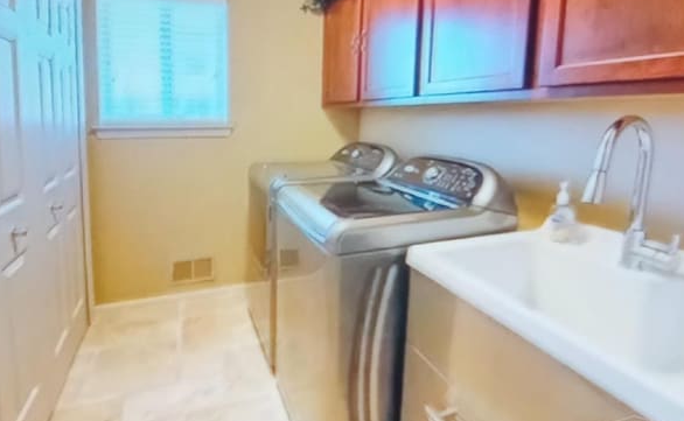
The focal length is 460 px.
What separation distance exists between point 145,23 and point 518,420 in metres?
2.79

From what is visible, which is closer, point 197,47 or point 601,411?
point 601,411

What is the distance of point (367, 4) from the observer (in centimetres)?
230

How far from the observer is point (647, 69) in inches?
36.7

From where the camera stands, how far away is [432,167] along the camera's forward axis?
1.92 metres

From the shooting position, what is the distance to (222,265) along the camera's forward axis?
310 centimetres

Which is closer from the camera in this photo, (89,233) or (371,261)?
(371,261)

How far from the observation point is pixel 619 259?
3.91 ft

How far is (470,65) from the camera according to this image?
4.94 ft

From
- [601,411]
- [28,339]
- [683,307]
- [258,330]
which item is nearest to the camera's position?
[601,411]

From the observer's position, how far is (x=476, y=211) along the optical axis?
59.7 inches

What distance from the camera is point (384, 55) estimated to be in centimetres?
212

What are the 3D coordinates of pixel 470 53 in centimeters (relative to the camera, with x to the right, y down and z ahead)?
(42, -51, 150)

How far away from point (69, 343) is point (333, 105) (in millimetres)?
1932

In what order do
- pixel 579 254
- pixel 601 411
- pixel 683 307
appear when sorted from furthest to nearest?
pixel 579 254
pixel 683 307
pixel 601 411

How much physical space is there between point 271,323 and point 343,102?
1.31 metres

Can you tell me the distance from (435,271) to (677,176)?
66cm

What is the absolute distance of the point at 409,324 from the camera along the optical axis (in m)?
1.31

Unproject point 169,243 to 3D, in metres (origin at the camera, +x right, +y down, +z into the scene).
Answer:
(-1.09, 0.21, 2.96)

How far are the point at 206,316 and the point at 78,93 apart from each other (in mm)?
1439

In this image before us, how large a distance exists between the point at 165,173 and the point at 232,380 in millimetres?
1364

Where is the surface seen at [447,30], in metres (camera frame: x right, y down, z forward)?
(0.37, -0.63, 1.63)

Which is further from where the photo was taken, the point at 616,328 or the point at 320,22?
the point at 320,22
